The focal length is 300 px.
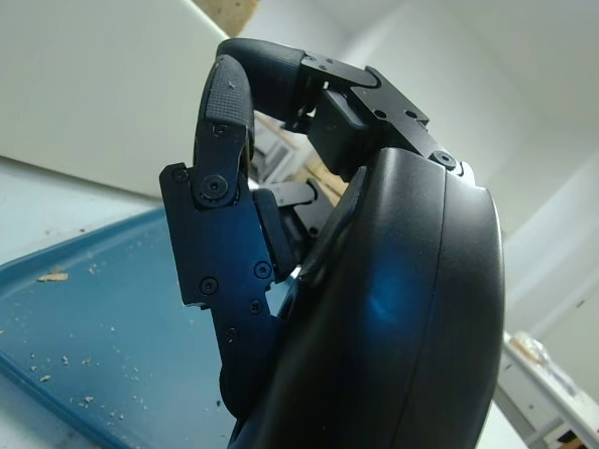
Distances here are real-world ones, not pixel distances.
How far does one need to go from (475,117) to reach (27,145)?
13.382 feet

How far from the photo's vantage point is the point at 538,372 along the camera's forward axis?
4.401 feet

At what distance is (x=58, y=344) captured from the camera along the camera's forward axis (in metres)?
0.14

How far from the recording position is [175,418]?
0.15 meters

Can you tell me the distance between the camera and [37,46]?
169mm

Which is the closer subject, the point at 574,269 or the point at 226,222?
the point at 226,222

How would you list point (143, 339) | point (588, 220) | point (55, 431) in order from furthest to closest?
point (588, 220) → point (143, 339) → point (55, 431)

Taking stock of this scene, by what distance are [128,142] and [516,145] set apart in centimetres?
434.0

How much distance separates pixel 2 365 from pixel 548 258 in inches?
179.80

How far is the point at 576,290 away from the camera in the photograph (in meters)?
3.59

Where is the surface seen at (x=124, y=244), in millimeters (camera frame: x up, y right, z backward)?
(-15, -130, -220)

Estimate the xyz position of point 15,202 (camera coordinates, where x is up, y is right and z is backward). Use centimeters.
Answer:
(1.4, -18.2, -18.3)

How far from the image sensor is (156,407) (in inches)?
5.71

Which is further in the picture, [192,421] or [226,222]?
[192,421]

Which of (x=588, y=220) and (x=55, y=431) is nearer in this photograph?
(x=55, y=431)

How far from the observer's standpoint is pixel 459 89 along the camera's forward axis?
3.32m

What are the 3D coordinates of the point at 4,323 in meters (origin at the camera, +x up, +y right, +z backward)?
(-0.044, -0.130, -0.126)

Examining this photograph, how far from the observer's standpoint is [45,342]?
0.13 m

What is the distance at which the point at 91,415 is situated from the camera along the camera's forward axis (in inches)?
4.87

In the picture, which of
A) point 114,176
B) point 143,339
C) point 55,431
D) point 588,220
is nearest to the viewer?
point 55,431

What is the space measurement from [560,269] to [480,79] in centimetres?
234.8

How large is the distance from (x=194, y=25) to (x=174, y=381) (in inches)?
9.80

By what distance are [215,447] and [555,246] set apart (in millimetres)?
4476
